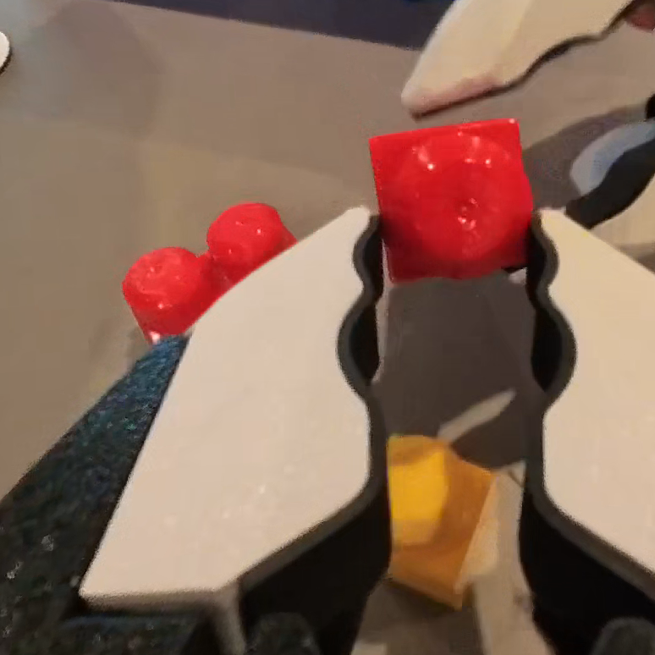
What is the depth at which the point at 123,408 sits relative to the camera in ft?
0.29

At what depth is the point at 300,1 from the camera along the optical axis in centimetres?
37.4

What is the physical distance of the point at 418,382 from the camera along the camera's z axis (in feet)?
0.80

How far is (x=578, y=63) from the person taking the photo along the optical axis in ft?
1.00

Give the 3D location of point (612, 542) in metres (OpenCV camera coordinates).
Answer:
(0.029, 0.021, 0.066)

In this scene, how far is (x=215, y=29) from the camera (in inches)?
14.72

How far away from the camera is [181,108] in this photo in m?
0.35

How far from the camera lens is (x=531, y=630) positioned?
0.648 feet

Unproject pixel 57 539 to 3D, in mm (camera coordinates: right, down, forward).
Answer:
(-25, 20, 76)

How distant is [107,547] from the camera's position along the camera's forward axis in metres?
0.07

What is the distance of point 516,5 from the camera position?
0.414 feet
